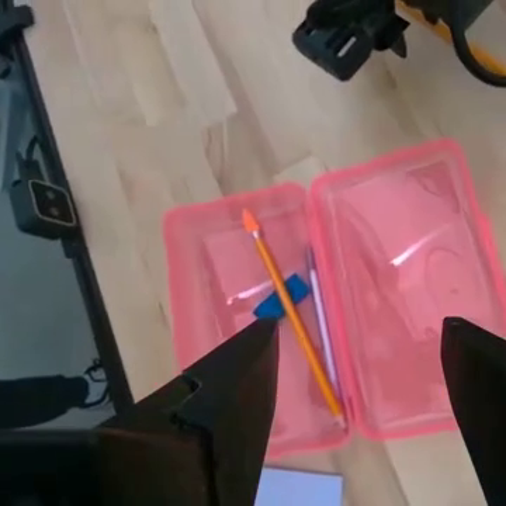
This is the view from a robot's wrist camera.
Q1. The pinkish pen seen at (x=322, y=331) closer than 100 millimetres to the fingertips?
A1. no

Q2. how far r the fingers from the blue eraser seen at (x=273, y=301)
Use a full sentence.
A2. The blue eraser seen at (x=273, y=301) is located 278 millimetres from the end effector's fingertips.

